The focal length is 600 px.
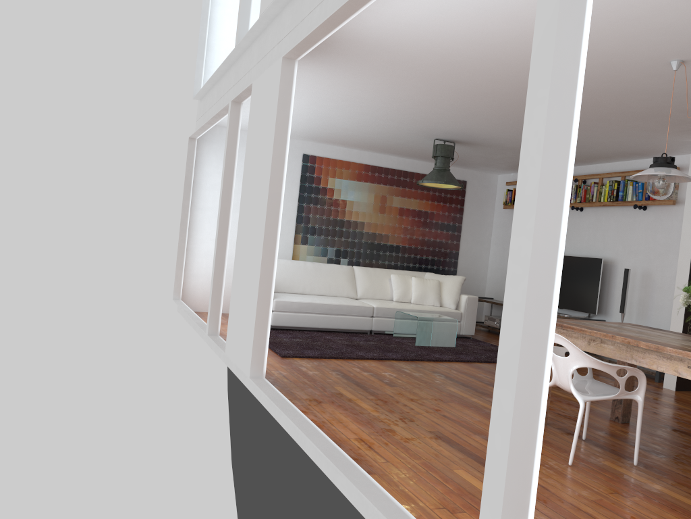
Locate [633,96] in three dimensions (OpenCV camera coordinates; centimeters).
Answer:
(228, -129, 473)

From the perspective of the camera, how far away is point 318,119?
6.90 m

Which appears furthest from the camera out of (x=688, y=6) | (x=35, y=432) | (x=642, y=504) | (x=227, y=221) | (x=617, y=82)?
(x=35, y=432)

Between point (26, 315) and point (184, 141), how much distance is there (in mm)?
3421

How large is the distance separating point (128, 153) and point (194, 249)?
206 cm

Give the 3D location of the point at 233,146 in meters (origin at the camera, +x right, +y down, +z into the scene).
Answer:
(-0.99, -1.01, 5.33)

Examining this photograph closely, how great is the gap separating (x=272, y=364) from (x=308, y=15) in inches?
113

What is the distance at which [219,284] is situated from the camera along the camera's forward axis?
17.6ft

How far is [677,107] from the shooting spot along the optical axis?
193 inches

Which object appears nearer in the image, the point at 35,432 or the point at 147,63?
the point at 35,432

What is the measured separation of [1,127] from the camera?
7545 millimetres

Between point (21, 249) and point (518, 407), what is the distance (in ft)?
25.6

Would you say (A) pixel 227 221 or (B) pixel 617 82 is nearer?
(B) pixel 617 82

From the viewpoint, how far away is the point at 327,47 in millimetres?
4344

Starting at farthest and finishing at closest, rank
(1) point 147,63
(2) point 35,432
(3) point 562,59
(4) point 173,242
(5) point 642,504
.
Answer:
(4) point 173,242 → (1) point 147,63 → (2) point 35,432 → (5) point 642,504 → (3) point 562,59

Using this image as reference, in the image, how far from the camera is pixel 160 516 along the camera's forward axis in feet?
24.4

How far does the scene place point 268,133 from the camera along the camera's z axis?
4.02 metres

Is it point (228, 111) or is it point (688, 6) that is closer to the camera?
point (688, 6)

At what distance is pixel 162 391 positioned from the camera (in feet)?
28.0

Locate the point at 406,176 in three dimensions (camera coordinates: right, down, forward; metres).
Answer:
(0.93, -1.26, 9.13)

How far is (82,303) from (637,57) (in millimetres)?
7313

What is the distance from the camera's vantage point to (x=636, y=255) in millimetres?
7186

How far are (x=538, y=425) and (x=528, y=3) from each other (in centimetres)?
254
